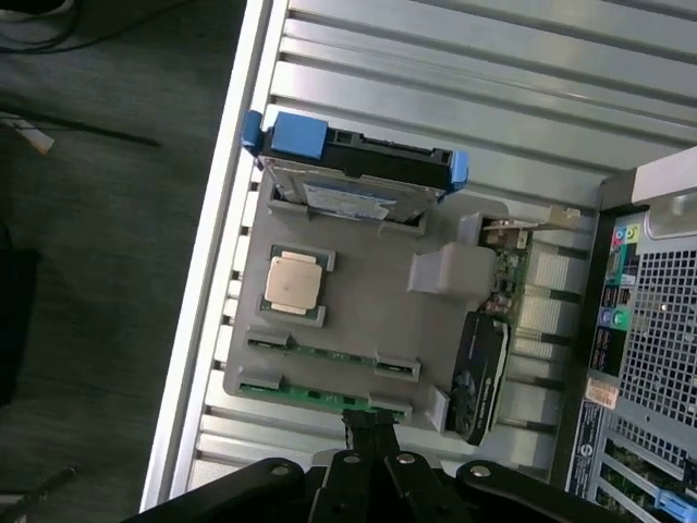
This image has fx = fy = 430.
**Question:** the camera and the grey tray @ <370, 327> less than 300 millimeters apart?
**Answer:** nope

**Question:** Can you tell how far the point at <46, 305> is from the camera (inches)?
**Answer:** 47.1 inches

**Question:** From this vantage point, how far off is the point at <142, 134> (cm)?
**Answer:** 122.6 centimeters

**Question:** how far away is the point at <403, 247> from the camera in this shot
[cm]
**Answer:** 37.3 centimeters

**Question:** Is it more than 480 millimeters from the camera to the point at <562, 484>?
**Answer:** nope

